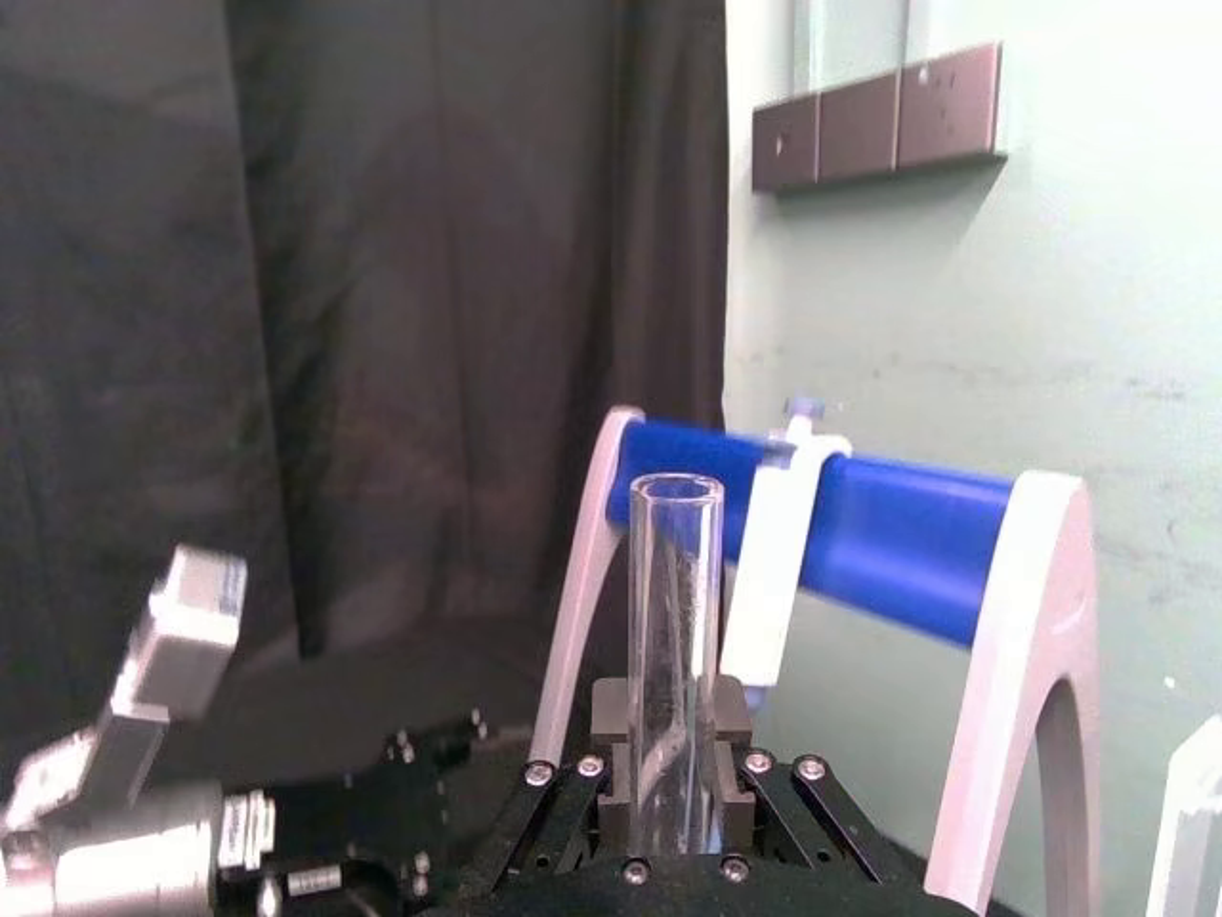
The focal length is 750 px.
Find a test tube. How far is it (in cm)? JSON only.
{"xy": [684, 514], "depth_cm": 12.9}
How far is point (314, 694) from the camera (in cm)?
67.7
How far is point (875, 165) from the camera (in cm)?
71.5
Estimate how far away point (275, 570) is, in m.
0.712
